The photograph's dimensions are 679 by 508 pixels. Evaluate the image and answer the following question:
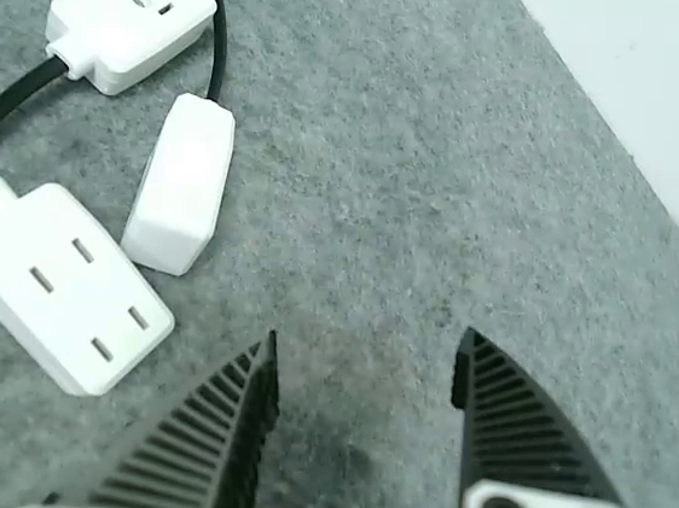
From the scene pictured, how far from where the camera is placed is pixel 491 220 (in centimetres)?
28.9

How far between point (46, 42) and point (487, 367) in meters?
0.163

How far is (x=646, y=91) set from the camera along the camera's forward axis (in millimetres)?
405

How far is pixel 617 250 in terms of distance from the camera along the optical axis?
1.217 ft

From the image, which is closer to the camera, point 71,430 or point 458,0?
point 71,430

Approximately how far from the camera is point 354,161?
0.786 feet

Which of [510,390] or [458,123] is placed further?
[458,123]

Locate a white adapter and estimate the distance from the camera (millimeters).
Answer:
[180, 182], 151 millimeters

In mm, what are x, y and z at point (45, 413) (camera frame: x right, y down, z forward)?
(-76, 41, 141)

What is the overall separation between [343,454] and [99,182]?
0.398 feet

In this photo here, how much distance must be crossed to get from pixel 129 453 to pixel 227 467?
16 millimetres

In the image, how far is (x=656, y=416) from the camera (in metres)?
0.333

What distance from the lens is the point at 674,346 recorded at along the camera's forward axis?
0.378m

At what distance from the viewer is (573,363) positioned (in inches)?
11.61

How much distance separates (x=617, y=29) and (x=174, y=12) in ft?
1.098

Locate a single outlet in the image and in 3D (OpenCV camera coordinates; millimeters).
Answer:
(128, 21), at (-65, -72, 169)

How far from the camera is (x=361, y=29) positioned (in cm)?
27.1

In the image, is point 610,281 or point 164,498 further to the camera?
point 610,281

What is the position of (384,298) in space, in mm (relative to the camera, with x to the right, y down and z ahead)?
(19, 19, 225)

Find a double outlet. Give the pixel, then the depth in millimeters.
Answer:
(62, 287), 131 millimeters
